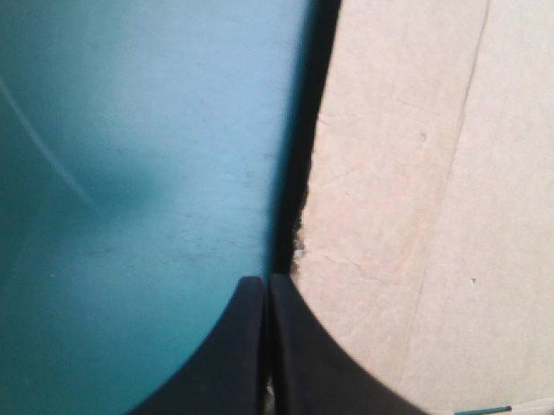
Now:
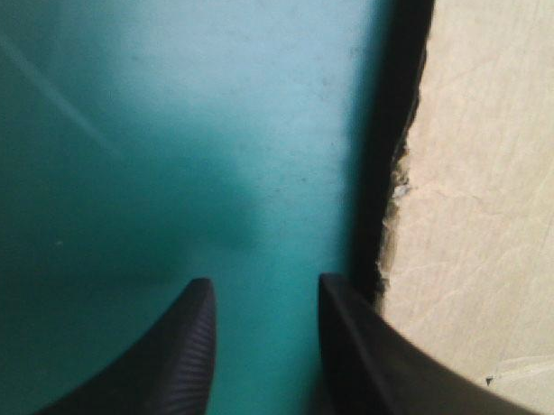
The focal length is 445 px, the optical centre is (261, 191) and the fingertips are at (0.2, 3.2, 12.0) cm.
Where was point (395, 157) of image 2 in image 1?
[295, 229]
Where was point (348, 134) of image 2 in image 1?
[265, 213]
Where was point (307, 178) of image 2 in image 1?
[235, 241]
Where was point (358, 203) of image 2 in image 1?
[271, 262]
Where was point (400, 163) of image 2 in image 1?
[298, 234]
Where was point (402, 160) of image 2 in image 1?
[299, 231]
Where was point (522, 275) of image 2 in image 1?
[400, 333]
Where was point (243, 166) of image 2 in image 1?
[188, 229]
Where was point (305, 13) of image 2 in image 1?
[234, 129]
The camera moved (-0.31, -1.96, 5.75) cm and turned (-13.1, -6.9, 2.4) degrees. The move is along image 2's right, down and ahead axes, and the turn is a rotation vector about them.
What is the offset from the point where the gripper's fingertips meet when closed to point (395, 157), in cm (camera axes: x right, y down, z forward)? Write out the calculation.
In image 1: (295, 229)
Lens distortion: small
Corrected for the turn = (295, 229) rotated by (13.1, 6.9, -2.4) degrees = (350, 124)
Shift in x = 350 - 395 = -45 px
Pixels from centre = 350 - 261 = 89 px
Depth = (focal length * move right - pixels from centre * move ahead) / shift = (445 * (-0.31) - 89 * 5.75) / (-45) = (-137.95 - 511.75) / (-45) = -649.7 / (-45) = 14.4 cm
Right of the camera = (x - centre x) * depth / focal length = (395 - 261) * 14.4 / 445 = 4.3 cm
Down from the camera = (y - centre y) * depth / focal length = (157 - 191) * 14.4 / 445 = -1.1 cm
Offset = (right, down, depth) - fingertips = (4.3, -1.1, 14.4) - (0.2, 3.2, 12.0) = (4.1, -4.3, 2.4) cm
If I closed now, would that point be between the fingertips? no
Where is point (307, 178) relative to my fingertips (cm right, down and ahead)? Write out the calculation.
In image 1: (235, 241)
Lens distortion: small
Corrected for the turn = (235, 241) rotated by (13.1, 6.9, -2.4) degrees = (289, 139)
Shift in y = 139 - 178 = -39 px
Pixels from centre = 139 - 191 = -52 px
Depth = (focal length * move down - pixels from centre * move ahead) / shift = (445 * (-1.96) - (-52) * 5.75) / (-39) = (-872.2 - (-299)) / (-39) = -573.2 / (-39) = 14.7 cm
Right of the camera = (x - centre x) * depth / focal length = (307 - 261) * 14.7 / 445 = 1.5 cm
Down from the camera = (y - centre y) * depth / focal length = (178 - 191) * 14.7 / 445 = -0.4 cm
Offset = (right, down, depth) - fingertips = (1.5, -0.4, 14.7) - (0.2, 3.2, 12.0) = (1.3, -3.6, 2.7) cm
If I closed now, would that point be between the fingertips? no
